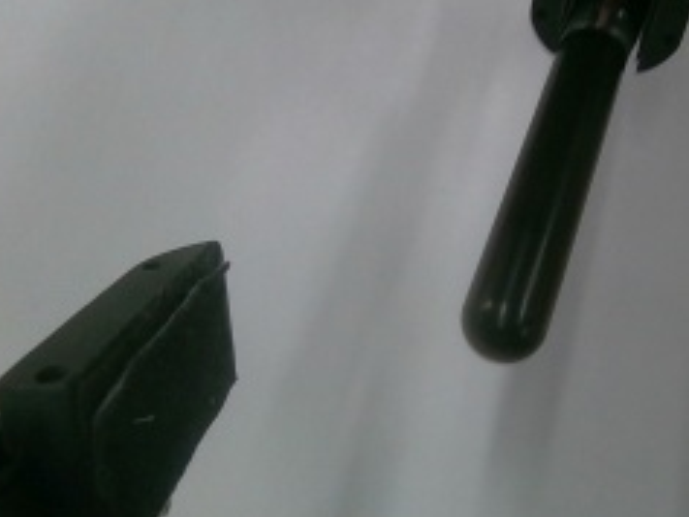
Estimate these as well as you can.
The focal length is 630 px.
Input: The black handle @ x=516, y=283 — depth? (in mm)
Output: Approximately 120 millimeters.
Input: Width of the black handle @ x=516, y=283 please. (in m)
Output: Best guess: 0.016 meters.
